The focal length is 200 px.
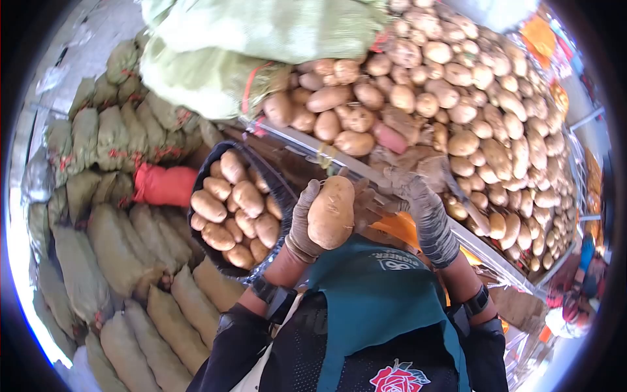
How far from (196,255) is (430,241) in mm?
1496

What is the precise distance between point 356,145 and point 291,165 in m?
0.68

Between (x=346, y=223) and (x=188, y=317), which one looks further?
(x=188, y=317)

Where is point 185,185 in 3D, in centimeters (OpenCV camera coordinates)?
(-83.2, -10.5, 114.5)

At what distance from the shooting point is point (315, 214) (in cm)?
29.3

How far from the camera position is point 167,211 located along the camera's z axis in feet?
4.87

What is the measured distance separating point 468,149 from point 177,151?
1.77 m

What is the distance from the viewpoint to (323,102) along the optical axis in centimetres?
40.7

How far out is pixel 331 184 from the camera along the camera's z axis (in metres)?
0.31

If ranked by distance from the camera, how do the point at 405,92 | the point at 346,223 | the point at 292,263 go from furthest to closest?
the point at 405,92 → the point at 292,263 → the point at 346,223

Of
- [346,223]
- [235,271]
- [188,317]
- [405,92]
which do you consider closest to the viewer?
[346,223]

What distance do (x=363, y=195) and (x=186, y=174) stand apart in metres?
1.30

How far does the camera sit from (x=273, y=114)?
0.42 meters

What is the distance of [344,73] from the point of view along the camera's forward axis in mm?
360

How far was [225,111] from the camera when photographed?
0.42m

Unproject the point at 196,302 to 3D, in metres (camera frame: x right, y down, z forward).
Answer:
(-0.691, 0.615, 0.956)

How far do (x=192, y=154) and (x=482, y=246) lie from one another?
1.83 m

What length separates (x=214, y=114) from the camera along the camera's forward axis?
1.436 ft

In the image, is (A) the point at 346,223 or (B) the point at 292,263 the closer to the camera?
(A) the point at 346,223

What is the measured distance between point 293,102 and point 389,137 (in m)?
0.24

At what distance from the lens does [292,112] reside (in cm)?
44.7

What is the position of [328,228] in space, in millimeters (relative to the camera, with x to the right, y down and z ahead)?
(25, 39, 280)
